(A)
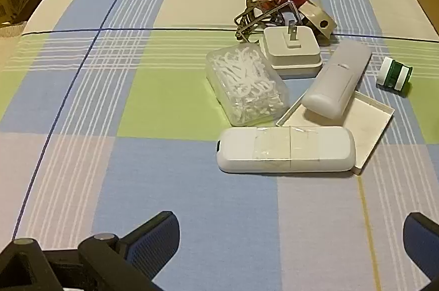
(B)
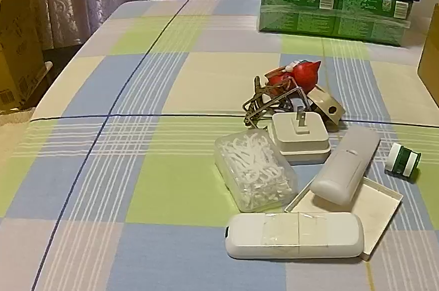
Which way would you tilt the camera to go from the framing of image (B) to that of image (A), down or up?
down
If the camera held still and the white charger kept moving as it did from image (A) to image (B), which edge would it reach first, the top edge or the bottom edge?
the bottom edge
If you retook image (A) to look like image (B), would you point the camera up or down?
up
